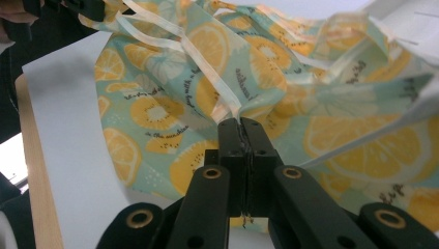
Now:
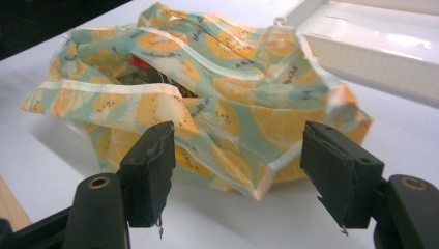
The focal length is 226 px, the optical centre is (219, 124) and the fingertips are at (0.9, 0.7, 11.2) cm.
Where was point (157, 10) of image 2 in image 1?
[205, 2]
